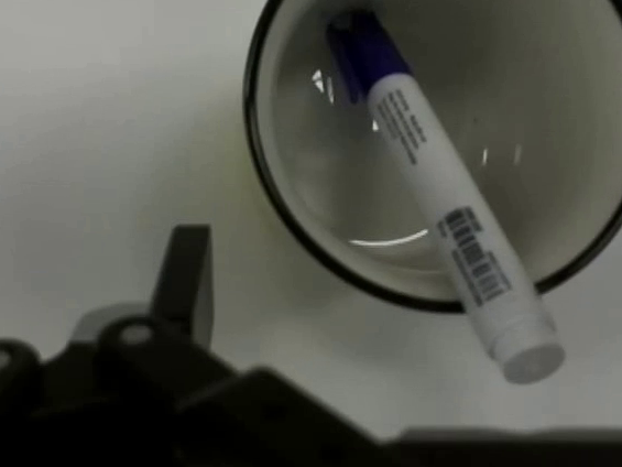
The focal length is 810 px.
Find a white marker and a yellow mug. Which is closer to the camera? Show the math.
White marker: pixel (449, 191), depth ≈ 18.4 cm
Yellow mug: pixel (547, 37), depth ≈ 20.8 cm
Depths: 18.4 < 20.8
Answer: white marker
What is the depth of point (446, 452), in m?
0.094
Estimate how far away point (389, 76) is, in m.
0.219
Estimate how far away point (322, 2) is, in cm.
21.9
